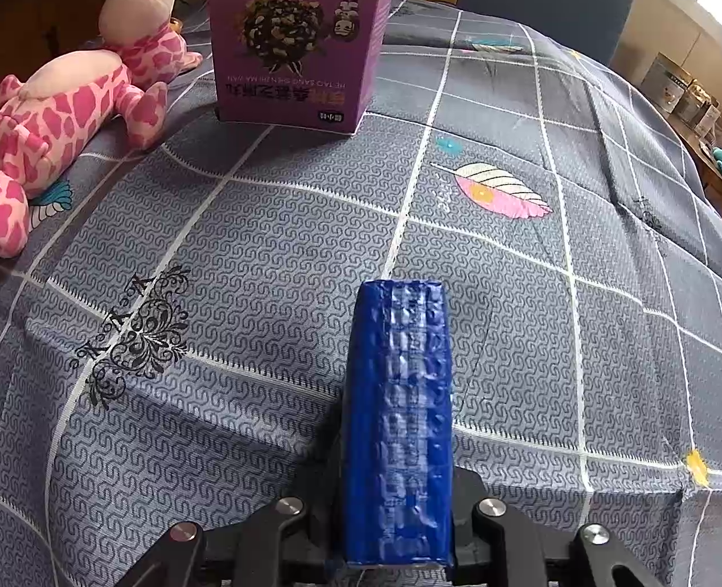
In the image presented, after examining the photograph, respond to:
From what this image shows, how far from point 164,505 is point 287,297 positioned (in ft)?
0.32

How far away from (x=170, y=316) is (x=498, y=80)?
1.275 feet

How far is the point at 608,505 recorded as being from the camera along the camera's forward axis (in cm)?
10.1

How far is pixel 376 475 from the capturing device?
0.226ft

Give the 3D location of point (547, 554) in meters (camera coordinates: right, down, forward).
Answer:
(0.041, 0.057, 0.054)

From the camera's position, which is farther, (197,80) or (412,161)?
(197,80)

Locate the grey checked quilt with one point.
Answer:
(568, 290)

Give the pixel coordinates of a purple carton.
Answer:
(298, 45)

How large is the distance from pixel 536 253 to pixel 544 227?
2.9 centimetres

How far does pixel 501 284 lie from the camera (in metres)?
0.16

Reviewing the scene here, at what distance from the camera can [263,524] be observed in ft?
0.21

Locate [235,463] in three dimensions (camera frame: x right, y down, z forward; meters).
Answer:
(-0.044, 0.055, 0.103)

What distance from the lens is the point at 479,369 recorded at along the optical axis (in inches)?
5.44

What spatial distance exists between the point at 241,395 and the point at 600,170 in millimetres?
329

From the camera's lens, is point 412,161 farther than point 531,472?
Yes

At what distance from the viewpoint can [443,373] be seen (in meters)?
0.08

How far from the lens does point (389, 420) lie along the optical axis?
0.07m

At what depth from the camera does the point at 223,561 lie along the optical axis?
0.06m

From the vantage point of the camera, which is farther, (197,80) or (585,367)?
(197,80)
